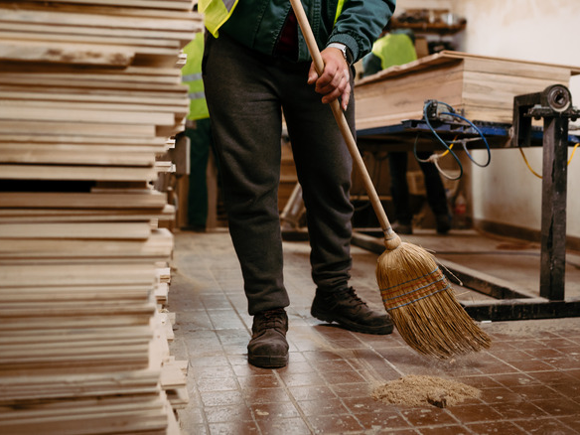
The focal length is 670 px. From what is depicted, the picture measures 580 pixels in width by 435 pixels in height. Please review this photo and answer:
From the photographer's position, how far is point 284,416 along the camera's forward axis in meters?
1.65

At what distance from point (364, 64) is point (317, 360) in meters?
4.46

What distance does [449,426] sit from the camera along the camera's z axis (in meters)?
1.59

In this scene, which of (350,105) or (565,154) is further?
(565,154)

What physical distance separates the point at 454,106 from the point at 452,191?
324 cm

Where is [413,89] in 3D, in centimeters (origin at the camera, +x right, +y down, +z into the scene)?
(75, -77, 404)

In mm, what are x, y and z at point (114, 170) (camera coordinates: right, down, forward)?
(-317, -85, 1221)

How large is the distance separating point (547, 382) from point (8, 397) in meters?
1.43

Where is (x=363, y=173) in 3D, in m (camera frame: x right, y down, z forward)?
(0.24, -0.14, 2.17)

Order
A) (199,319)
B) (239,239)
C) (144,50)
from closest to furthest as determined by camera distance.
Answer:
(144,50) → (239,239) → (199,319)

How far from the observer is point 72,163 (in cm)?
122

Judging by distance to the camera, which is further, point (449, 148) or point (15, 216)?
point (449, 148)

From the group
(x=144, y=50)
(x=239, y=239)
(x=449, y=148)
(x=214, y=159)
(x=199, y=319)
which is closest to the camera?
(x=144, y=50)

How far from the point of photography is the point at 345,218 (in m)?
2.46

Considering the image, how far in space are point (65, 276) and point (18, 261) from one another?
0.28 feet

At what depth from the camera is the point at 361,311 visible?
2.48m

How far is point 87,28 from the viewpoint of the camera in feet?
3.89

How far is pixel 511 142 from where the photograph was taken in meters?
3.19

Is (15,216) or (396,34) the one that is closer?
(15,216)

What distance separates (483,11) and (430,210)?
2016 millimetres

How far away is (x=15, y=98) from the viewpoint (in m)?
1.19

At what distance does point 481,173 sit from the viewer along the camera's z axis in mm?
6463

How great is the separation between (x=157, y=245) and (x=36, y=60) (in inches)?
15.1
